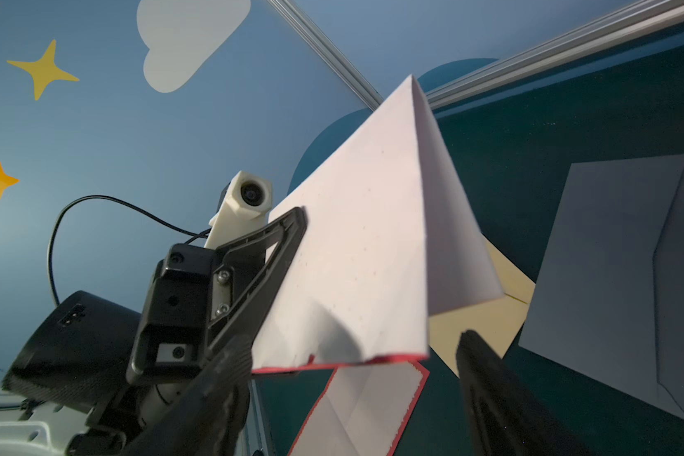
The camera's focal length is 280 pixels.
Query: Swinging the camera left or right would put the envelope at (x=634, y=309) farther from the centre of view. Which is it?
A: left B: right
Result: A: left
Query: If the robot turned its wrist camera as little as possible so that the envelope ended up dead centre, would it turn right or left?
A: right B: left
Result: A: right
